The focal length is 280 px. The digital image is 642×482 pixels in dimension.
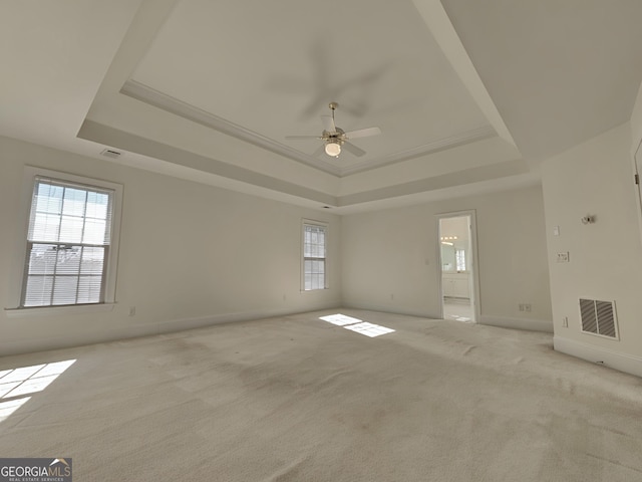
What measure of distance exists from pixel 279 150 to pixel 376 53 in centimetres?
250

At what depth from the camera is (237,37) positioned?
8.22ft

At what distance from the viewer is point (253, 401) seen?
2.21 metres

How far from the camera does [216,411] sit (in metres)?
2.05

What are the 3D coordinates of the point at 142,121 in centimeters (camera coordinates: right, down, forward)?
(-229, -154, 364)

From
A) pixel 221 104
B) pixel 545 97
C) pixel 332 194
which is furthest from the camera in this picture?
pixel 332 194

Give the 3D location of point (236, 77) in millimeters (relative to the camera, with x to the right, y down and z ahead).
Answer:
(-911, -1752, 3039)

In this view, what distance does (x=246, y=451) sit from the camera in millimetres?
1612

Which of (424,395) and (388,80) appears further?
(388,80)

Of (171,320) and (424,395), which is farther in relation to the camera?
(171,320)

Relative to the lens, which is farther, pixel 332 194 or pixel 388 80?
pixel 332 194

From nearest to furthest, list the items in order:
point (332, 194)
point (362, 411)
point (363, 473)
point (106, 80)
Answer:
point (363, 473)
point (362, 411)
point (106, 80)
point (332, 194)

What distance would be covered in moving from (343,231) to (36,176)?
19.4ft

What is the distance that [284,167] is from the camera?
532 centimetres

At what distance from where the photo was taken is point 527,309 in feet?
15.9

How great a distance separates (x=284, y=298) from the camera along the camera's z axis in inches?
244

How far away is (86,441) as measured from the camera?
169 cm

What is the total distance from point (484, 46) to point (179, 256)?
4.71 m

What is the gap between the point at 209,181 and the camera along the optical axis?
194 inches

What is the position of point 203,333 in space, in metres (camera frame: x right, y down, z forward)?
(-1.82, 1.43, 4.36)

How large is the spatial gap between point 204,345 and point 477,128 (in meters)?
4.82

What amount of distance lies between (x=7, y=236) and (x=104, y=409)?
2747mm

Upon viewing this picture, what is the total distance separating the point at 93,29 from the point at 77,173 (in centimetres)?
269
